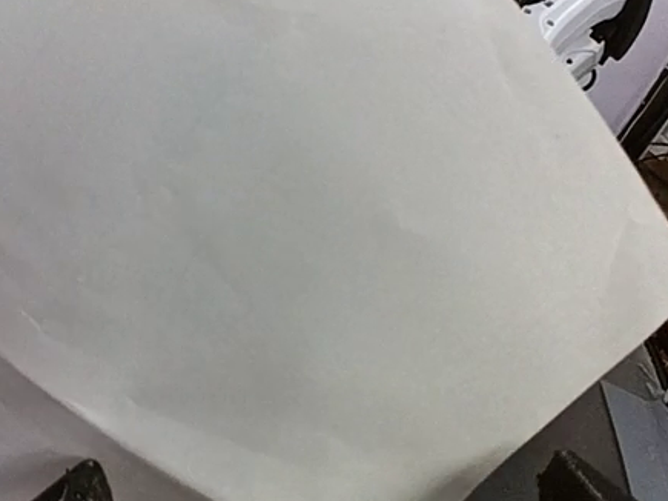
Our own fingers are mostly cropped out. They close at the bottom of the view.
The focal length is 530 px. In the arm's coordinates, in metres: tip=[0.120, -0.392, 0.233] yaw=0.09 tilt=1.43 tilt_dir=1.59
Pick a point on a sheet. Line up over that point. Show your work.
Sheet: at (344, 248)
Spot straight below the gripper: (328, 492)
Gap right in the picture ~ -0.017 m, ignoring height (the point only appears right of the landing spot because of the viewpoint)
Gap up in the picture ~ 0.018 m
Picture right, in the arm's axes = (cos(yaw), sin(yaw)) = (cos(0.09), sin(0.09)) = (0.996, 0.090)
Picture up, in the arm's axes = (-sin(yaw), cos(yaw)) = (-0.090, 0.996)
Move = gap right * picture right + gap up * picture up = -0.017 * (0.996, 0.090) + 0.018 * (-0.090, 0.996) = (-0.019, 0.016) m
Goal = tip + move = (0.120, -0.392) + (-0.019, 0.016) = (0.101, -0.376) m
Length of the move = sqrt((-0.019)**2 + 0.016**2) = 0.025 m
Lined up before the move (within 0.02 m)? 0.025 >= 0.02, so no
